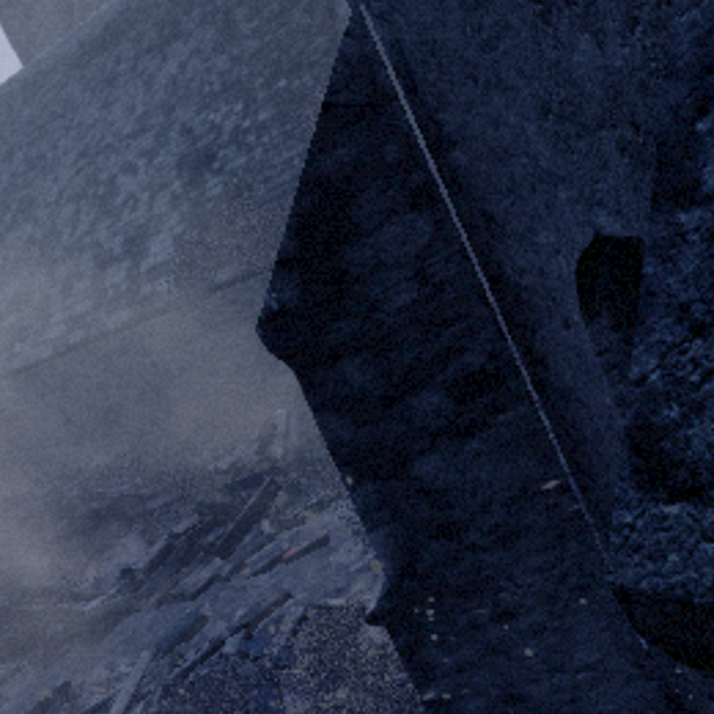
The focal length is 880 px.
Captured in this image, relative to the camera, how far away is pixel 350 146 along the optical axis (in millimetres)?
4310

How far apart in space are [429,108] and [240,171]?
12767 millimetres

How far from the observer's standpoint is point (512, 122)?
349cm

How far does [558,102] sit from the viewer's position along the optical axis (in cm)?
309

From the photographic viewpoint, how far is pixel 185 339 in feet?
55.6

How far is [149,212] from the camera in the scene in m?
17.8

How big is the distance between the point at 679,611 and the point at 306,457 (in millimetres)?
12281

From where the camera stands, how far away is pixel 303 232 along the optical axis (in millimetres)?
4457

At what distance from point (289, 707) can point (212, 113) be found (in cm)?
1262

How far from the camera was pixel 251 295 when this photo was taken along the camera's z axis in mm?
15928

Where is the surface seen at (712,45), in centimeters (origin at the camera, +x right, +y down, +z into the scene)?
(59, -52, 160)

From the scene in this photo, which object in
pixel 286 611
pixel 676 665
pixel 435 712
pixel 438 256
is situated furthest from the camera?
pixel 286 611

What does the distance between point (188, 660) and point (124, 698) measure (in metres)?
0.82

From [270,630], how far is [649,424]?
886 centimetres

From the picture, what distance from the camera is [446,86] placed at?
391cm

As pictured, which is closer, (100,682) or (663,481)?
(663,481)

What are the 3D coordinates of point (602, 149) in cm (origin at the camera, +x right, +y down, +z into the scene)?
(77, -66, 297)

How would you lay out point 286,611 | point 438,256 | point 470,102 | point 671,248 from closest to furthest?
1. point 671,248
2. point 470,102
3. point 438,256
4. point 286,611

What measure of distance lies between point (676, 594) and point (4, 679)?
39.7ft

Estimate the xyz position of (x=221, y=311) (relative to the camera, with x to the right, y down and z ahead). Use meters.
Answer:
(-2.61, -0.81, 16.34)

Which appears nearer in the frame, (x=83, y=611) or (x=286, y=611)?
(x=286, y=611)

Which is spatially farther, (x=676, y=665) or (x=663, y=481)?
(x=676, y=665)

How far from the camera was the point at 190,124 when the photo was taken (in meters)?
17.9
